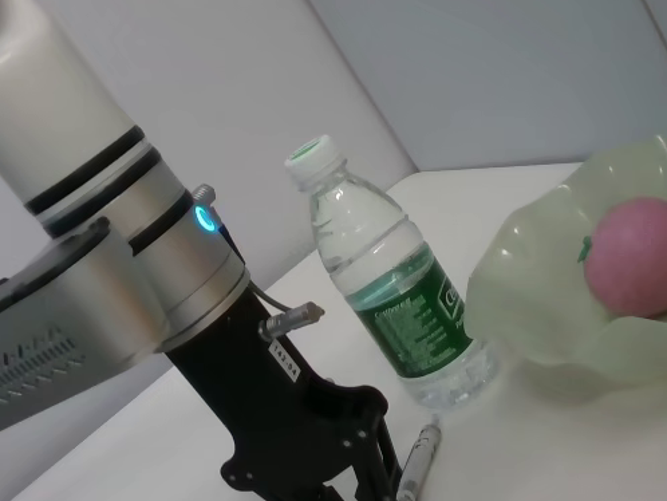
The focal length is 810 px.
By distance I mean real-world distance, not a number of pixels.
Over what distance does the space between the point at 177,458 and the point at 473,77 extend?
0.42 meters

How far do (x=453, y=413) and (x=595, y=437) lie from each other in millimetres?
103

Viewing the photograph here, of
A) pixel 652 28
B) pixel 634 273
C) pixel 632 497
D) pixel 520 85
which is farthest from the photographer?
pixel 520 85

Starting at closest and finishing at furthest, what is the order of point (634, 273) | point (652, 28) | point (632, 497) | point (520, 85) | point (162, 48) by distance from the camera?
point (632, 497) → point (634, 273) → point (652, 28) → point (520, 85) → point (162, 48)

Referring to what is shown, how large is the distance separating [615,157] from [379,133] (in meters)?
0.43

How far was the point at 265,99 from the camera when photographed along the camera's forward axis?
2.904 ft

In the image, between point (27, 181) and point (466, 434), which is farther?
point (466, 434)

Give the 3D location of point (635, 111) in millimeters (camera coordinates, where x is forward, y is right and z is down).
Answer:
(615, 226, -104)

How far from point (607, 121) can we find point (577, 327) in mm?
233

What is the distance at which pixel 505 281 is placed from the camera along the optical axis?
19.61 inches

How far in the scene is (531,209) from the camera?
20.80 inches

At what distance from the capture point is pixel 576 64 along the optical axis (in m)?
0.63

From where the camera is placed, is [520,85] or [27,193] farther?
[520,85]

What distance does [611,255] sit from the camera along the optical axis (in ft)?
1.45

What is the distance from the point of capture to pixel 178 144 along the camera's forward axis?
2.828 ft

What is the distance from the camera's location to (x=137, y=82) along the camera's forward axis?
0.84 meters

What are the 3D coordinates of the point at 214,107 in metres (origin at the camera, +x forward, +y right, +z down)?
(0.868, -0.127, -0.154)

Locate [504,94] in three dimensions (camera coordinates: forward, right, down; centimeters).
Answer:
(72.3, 15.1, -13.9)

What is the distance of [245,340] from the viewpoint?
0.34 metres

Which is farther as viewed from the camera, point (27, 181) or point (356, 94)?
point (356, 94)

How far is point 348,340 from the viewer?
2.170 feet

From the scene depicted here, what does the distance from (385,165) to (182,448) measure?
42.0 cm

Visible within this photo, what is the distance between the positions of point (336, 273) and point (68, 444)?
49.6 cm
